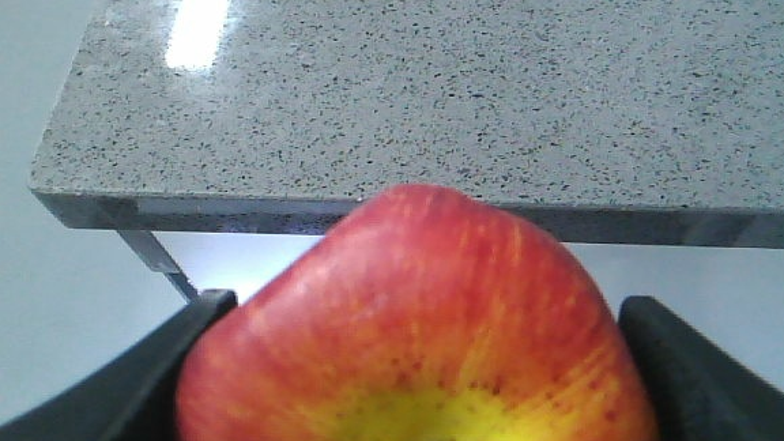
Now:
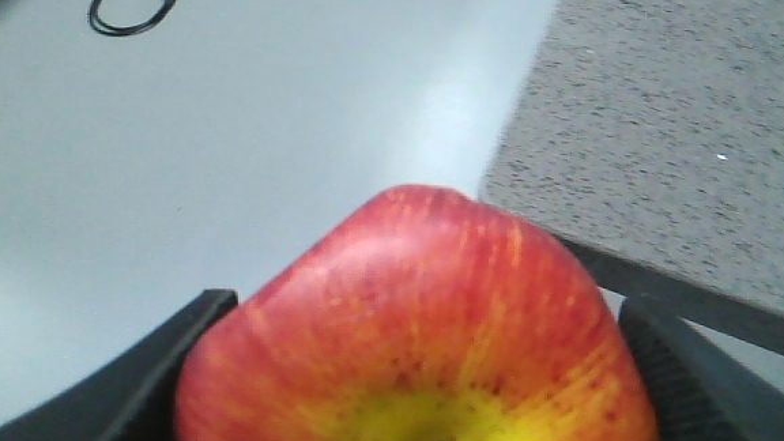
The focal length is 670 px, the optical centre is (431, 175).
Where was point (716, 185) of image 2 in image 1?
[253, 113]
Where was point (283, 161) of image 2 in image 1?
[62, 229]
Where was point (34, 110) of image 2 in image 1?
out of view
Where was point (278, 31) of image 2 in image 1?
[24, 99]
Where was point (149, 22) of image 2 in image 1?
out of view
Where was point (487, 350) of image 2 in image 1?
moved
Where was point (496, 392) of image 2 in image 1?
moved
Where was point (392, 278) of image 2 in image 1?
moved
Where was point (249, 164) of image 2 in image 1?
[24, 243]
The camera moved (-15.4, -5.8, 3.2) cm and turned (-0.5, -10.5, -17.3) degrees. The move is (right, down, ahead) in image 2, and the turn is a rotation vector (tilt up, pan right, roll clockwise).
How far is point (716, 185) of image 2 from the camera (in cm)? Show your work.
Match in image 1: (253, 113)
Lens distortion: small
With the camera's turn undone = (253, 113) rotated by (0.5, 10.5, 17.3) degrees = (404, 78)
Shift in x = 404 − 716 = -312 px
Pixels from centre = 404 − 431 = -27 px
Depth = (focal length × move right − pixels from centre × move ahead) / shift = (670 × (-15.4) − (-27) × 3.2) / (-312) = (-10318 − (-86.4)) / (-312) = -10231.6 / (-312) = 32.8 cm
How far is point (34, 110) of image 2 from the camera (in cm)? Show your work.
Match in image 1: out of view, so can't triangulate
Depth ≈ 139.0 cm
